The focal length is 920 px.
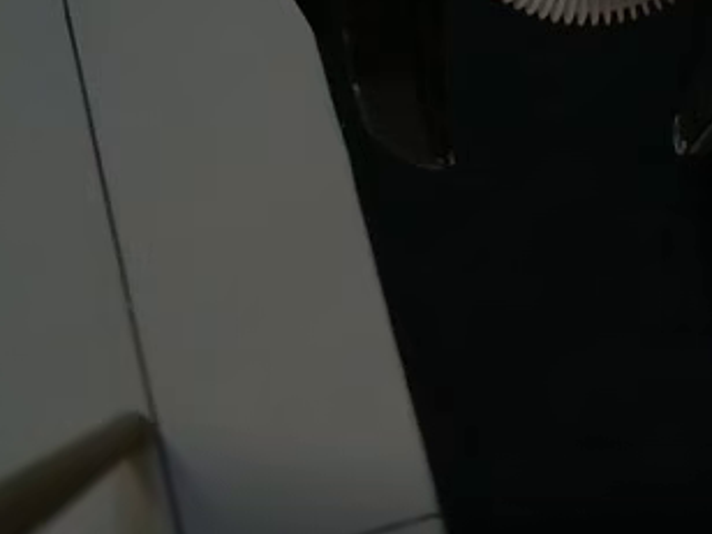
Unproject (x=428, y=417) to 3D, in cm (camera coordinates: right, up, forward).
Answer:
(5.0, -10.2, 62.4)

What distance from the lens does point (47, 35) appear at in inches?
29.77

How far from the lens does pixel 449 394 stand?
621 mm

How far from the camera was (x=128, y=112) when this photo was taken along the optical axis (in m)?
0.722

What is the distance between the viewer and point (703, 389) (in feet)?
1.867

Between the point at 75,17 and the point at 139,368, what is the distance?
0.282m

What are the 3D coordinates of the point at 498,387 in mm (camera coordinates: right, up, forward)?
(96, -81, 611)

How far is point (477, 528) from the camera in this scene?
606 millimetres

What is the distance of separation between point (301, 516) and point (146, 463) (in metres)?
0.121

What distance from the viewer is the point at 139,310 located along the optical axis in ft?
2.290

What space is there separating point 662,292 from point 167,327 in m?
0.352

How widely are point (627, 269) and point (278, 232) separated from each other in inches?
9.76

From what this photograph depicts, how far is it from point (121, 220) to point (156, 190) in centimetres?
3.5

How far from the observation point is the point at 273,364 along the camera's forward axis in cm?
66.2

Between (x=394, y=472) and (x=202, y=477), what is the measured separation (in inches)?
5.48

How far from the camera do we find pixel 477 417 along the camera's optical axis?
2.013 feet

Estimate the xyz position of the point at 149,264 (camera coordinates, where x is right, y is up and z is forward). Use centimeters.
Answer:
(-14.9, 0.2, 70.0)

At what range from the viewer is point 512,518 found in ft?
1.968
